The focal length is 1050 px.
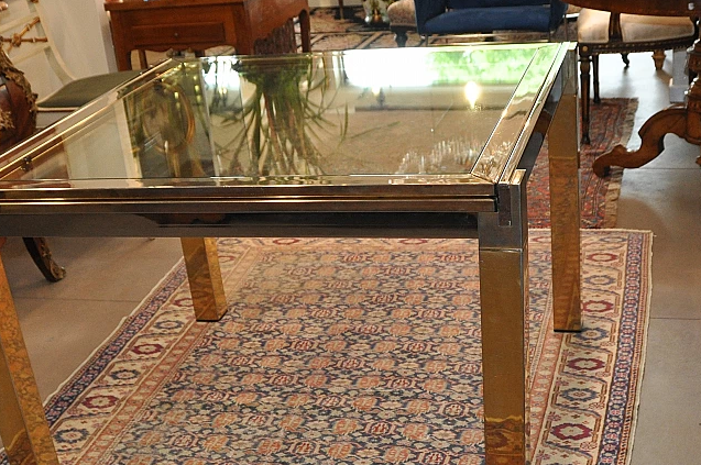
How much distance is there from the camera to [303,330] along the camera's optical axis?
132 inches

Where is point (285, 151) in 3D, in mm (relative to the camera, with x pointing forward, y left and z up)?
(2317, 142, 178)

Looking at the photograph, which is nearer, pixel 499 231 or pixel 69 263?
pixel 499 231

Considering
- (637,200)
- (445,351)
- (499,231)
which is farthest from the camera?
(637,200)

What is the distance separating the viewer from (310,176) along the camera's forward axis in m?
2.10

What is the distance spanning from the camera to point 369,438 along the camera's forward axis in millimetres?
2709

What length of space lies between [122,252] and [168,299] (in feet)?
1.93

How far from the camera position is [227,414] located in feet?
9.54

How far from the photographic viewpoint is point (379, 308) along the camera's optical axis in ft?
11.3

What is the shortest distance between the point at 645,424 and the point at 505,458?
2.27 feet

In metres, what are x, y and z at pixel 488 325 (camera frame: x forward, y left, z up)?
(2.02, -0.27, -0.18)

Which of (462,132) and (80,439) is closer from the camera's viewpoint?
(462,132)

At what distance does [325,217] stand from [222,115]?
0.72m

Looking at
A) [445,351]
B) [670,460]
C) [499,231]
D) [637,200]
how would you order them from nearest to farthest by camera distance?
[499,231], [670,460], [445,351], [637,200]

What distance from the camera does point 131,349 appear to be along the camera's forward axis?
3.36 m

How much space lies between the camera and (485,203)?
6.27 ft

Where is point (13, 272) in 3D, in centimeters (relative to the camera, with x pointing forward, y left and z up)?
(411, 130, -15)

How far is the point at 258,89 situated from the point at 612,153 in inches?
75.3

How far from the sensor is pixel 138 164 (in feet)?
7.57

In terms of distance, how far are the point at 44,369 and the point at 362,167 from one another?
1.63 meters

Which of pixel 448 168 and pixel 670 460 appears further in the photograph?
pixel 670 460

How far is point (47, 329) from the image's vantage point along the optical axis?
11.8 ft

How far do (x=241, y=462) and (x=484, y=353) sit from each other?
0.89m
